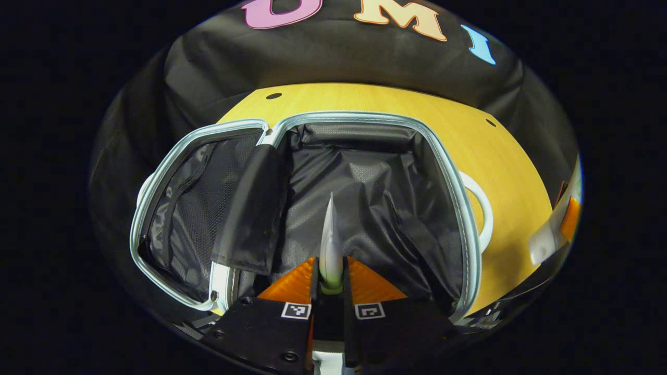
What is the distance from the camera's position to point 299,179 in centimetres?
23.2

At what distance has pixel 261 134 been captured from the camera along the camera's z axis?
0.223 meters

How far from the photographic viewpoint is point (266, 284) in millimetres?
140

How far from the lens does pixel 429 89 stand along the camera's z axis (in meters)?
0.472

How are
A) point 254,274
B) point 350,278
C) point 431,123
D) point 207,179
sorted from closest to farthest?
point 350,278
point 254,274
point 207,179
point 431,123

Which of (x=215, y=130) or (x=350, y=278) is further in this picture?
(x=215, y=130)

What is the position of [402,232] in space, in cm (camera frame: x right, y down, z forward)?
(8.3, 5.7, 18.5)

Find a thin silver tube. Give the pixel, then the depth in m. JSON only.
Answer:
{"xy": [330, 245], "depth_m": 0.116}

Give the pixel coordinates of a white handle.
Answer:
(488, 214)

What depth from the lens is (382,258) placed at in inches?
6.64

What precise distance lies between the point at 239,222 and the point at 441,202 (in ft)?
0.701

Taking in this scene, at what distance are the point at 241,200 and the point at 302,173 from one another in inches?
4.38

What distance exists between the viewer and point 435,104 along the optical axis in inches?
17.38

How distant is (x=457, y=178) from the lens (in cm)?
15.0

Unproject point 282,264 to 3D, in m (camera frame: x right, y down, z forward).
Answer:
(-0.057, 0.094, 0.164)

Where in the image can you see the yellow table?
[499, 156]

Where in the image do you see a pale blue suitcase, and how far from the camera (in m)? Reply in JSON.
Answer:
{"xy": [458, 208], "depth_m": 0.138}

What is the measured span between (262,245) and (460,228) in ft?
0.660

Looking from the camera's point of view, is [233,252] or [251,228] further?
[251,228]

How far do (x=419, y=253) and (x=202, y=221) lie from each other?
0.873 feet

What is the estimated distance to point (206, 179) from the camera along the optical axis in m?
0.202
